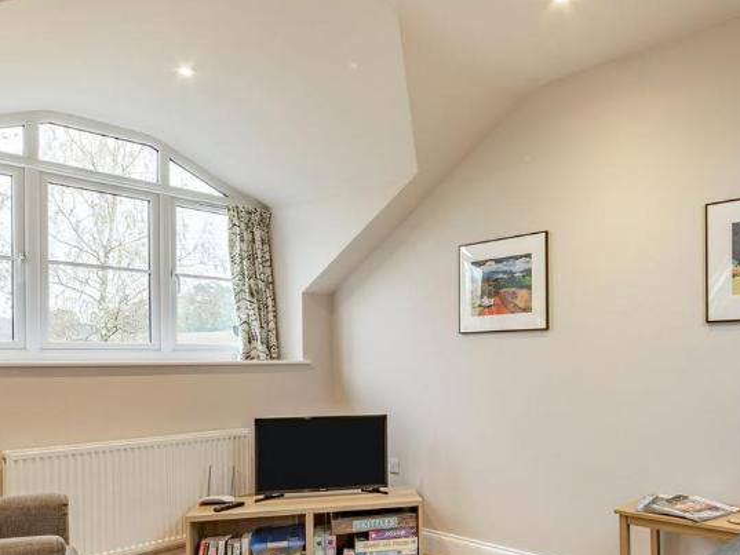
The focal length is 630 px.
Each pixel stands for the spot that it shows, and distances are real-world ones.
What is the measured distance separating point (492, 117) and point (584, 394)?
160 centimetres

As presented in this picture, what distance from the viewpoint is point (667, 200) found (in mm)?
2891

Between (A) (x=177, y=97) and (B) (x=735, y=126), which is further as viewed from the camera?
(A) (x=177, y=97)

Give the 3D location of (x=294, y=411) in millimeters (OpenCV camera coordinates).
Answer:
(-505, 918, 4188)

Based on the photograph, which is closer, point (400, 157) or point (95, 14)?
point (95, 14)

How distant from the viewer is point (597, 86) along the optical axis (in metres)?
3.21

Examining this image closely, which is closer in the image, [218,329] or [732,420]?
[732,420]

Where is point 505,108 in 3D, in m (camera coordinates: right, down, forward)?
(0.75, -0.90, 3.57)

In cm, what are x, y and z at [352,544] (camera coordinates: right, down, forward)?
(-10, 154, 345)

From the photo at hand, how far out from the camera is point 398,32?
2.92 meters

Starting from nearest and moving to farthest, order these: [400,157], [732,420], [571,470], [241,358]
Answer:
1. [732,420]
2. [571,470]
3. [400,157]
4. [241,358]

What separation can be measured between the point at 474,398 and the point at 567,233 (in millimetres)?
1051

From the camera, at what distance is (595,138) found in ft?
10.5

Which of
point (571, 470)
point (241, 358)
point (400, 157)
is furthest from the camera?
point (241, 358)

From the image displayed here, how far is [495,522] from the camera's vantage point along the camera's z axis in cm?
335

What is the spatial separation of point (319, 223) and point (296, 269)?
36 cm

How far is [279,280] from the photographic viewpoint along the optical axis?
4477 mm

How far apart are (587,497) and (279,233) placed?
267cm

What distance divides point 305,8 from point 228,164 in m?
1.56

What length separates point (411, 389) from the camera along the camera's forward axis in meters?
3.89

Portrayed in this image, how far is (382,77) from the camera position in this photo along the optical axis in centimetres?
320

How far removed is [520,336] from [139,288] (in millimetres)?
2335

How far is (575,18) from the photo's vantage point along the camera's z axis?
2.83m
